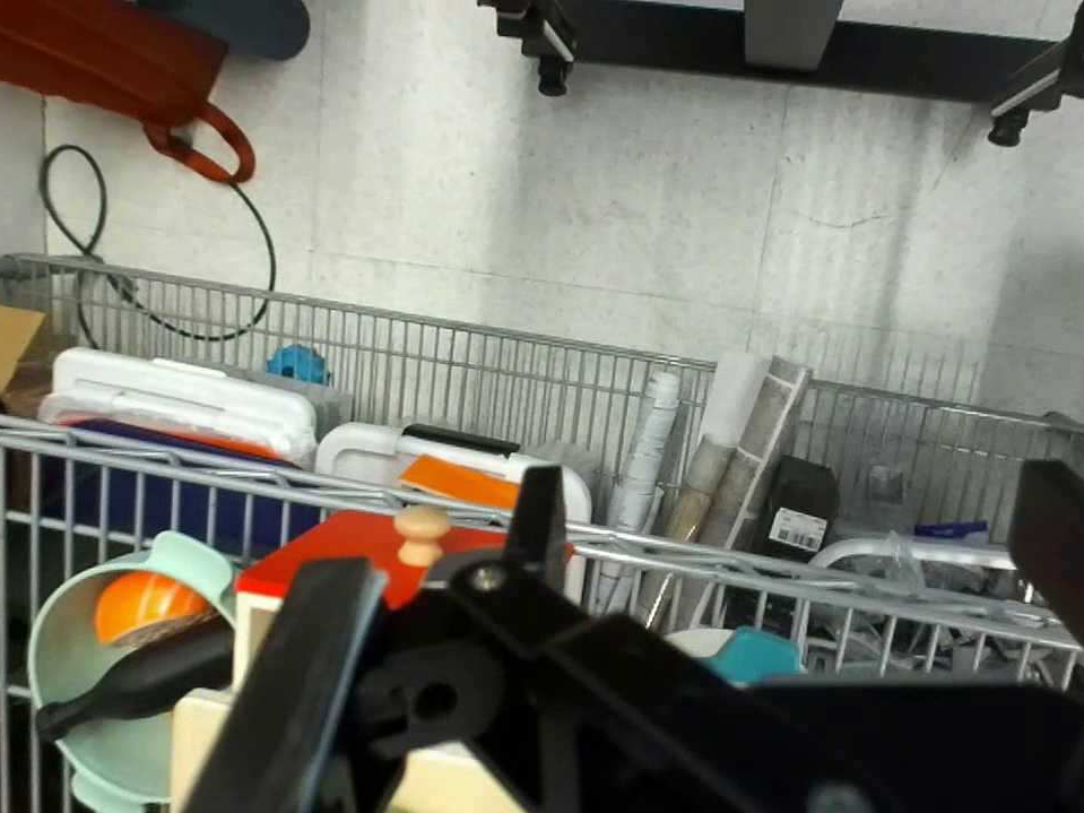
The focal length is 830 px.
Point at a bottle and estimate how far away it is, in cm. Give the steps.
Pixel: (180, 663)
Edges: (124, 656), (150, 716)
Size in the image = √((150 − 124)² + (716 − 656)²) = 65 px
True size ≈ 3.0 cm
Distance from the camera = focal length × true size / size in the image = 830 × 3.0 / 65 = 38.3 cm
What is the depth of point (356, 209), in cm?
111.9
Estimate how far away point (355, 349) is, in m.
1.10
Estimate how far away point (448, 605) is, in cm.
11.0
